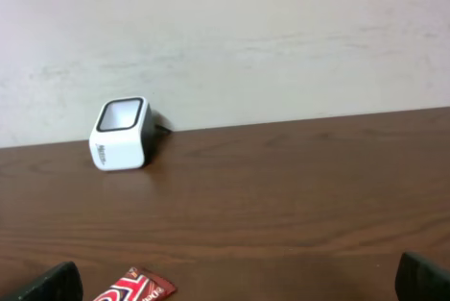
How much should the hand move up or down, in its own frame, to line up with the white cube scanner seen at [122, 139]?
down by 7.9 centimetres
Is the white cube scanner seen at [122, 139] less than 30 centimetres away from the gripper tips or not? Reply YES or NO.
NO
